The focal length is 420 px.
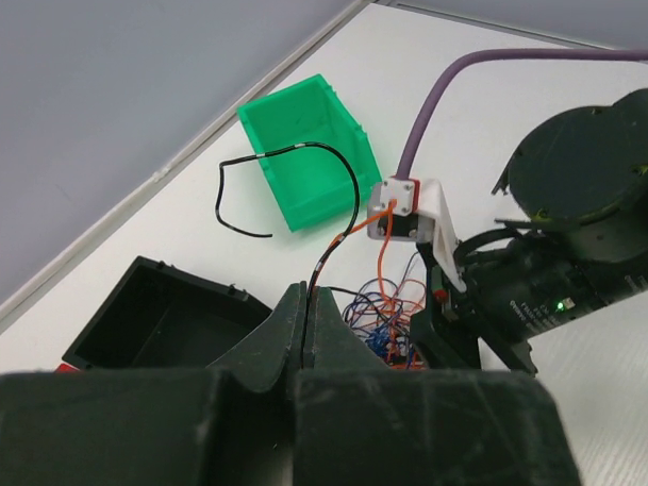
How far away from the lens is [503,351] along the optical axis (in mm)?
252

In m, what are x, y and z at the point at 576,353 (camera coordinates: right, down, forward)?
(0.227, 0.100, 0.369)

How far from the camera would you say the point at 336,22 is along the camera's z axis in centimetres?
74.0

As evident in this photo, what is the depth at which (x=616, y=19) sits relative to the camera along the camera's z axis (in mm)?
588

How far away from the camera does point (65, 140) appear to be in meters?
0.507

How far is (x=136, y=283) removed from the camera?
423 mm

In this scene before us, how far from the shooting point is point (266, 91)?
682 millimetres

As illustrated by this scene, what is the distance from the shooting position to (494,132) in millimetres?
529

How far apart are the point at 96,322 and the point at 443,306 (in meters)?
0.323

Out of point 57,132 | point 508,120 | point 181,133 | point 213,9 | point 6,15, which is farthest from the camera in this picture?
point 181,133

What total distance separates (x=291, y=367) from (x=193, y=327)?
0.408 metres

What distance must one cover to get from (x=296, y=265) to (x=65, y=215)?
324 mm

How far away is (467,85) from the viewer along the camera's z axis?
58.6cm

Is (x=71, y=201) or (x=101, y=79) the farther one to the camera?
(x=71, y=201)

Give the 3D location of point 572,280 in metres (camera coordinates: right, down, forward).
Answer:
(0.133, 0.020, 0.219)

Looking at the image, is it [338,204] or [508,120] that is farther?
[508,120]

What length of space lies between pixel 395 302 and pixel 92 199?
1.417ft

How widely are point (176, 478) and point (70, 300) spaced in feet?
1.884

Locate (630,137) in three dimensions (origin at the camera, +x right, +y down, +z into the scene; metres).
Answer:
(0.125, -0.043, 0.167)

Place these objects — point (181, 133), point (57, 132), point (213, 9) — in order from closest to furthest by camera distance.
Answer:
point (57, 132)
point (213, 9)
point (181, 133)

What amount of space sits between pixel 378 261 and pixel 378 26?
0.465 m

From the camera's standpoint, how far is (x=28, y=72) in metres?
0.446
